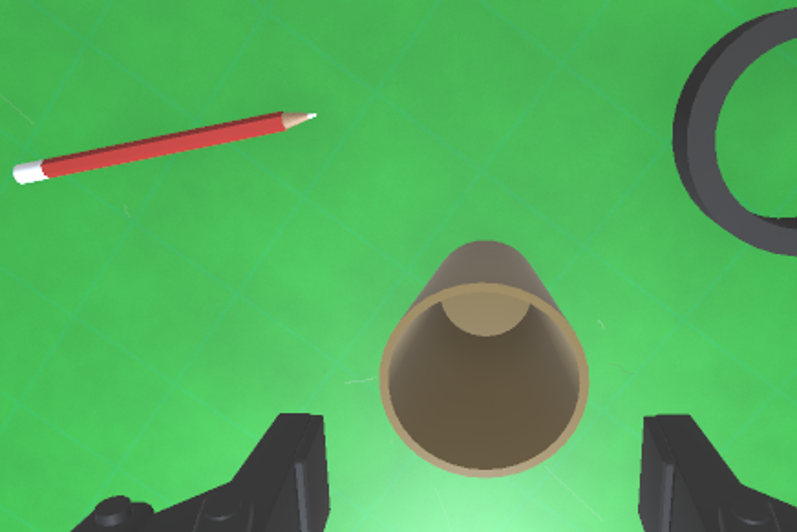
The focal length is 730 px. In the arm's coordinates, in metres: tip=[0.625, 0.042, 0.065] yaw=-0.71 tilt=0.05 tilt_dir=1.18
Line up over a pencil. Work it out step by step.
Pencil: pixel (158, 145)
Spot straight below the gripper: (486, 284)
Offset right in the image ≈ -0.142 m
Offset up in the image ≈ 0.038 m
Image right, in the arm's axes = (cos(yaw), sin(yaw)) = (cos(-0.71), sin(-0.71)) = (0.758, -0.652)
Image up, in the arm's axes = (-sin(yaw), cos(yaw)) = (0.652, 0.758)
Move = offset right × image right + offset up × image up = -0.142 × (0.758, -0.652) + 0.038 × (0.652, 0.758) = (-0.083, 0.121) m
Target = tip + move = (0.625, 0.042) + (-0.083, 0.121) = (0.542, 0.163) m
Length of the move = √((-0.083)² + 0.121²) = 0.147 m
Lined up before moving (within 0.02 m)? 0.147 ≥ 0.02, so no
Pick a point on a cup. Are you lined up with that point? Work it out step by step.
Cup: pixel (485, 366)
Spot straight below the gripper: (486, 284)
Offset right in the image ≈ -0.001 m
Offset up in the image ≈ -0.052 m
Image right, in the arm's axes = (cos(yaw), sin(yaw)) = (cos(-0.71), sin(-0.71)) = (0.758, -0.652)
Image up, in the arm's axes = (-sin(yaw), cos(yaw)) = (0.652, 0.758)
Move = offset right × image right + offset up × image up = -0.001 × (0.758, -0.652) + (-0.052) × (0.652, 0.758) = (-0.035, -0.039) m
Target = tip + move = (0.625, 0.042) + (-0.035, -0.039) = (0.590, 0.003) m
Length of the move = √((-0.035)² + (-0.039)²) = 0.052 m
Lined up (within 0.02 m)? 0.052 ≥ 0.02, so no
